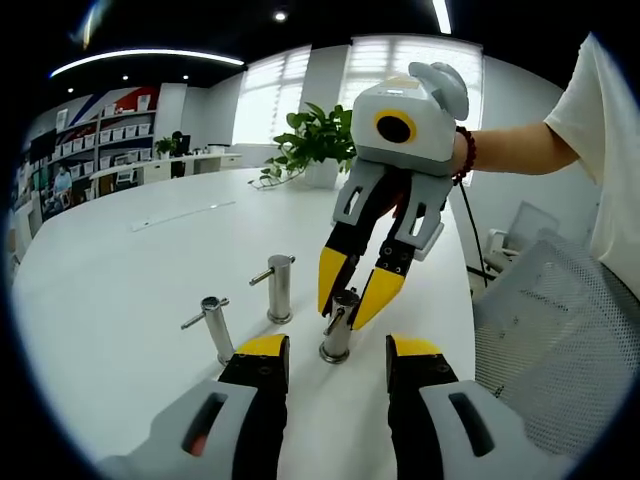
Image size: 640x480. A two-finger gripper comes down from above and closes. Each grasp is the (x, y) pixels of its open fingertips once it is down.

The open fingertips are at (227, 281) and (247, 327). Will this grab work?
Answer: No

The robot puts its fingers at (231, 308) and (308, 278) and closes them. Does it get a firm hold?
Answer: Yes

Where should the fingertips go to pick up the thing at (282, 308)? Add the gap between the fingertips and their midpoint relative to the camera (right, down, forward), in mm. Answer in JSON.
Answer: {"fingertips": [[244, 290], [309, 292]], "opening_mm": 58, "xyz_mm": [-51, 42, 177]}

